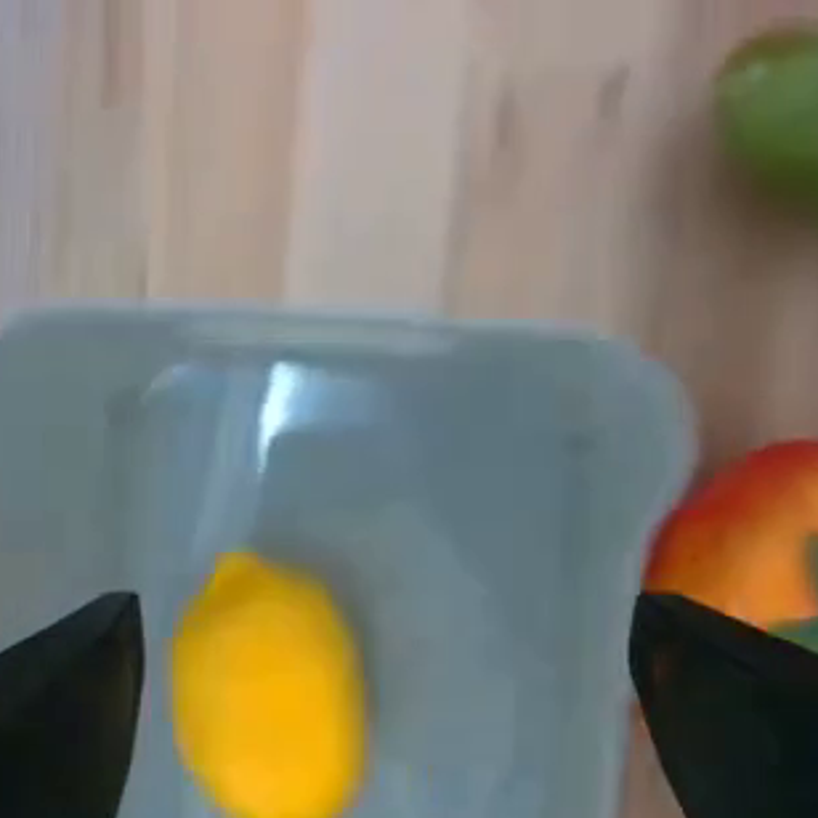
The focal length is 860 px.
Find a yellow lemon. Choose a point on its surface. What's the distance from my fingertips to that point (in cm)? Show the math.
Where the fingertips would meet: pixel (387, 637), depth ≈ 11.0 cm
Yellow lemon: pixel (266, 694), depth ≈ 20.3 cm
Forward = object depth - fingertip depth = 20.3 - 11.0 = 9.3 cm
Right of the fingertips ≈ -2.0 cm
Down from the fingertips ≈ 3.0 cm
Total distance = √(forward² + right² + down²) = √(9.3² + (-2.0)² + 3.0²) = 10.0 cm
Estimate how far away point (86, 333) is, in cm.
17.7
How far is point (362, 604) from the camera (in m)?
0.24
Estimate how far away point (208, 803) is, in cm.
25.0
